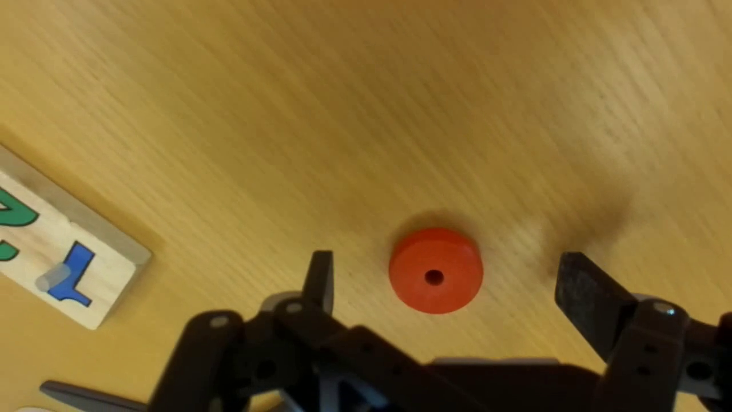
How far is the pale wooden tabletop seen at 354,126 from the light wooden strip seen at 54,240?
14.2 cm
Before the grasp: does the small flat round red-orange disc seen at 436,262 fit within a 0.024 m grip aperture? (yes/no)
No
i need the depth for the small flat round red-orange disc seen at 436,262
16.3 cm
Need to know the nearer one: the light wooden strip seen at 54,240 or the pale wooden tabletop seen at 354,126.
The pale wooden tabletop
